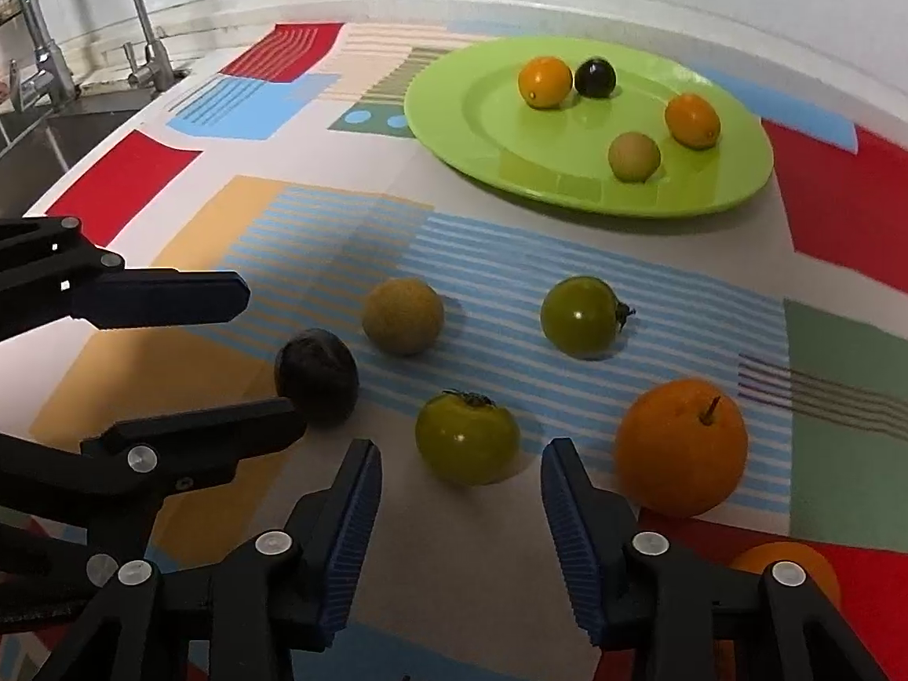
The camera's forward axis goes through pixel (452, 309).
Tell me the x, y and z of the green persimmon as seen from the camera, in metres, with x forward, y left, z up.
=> (0.127, -0.002, -0.031)
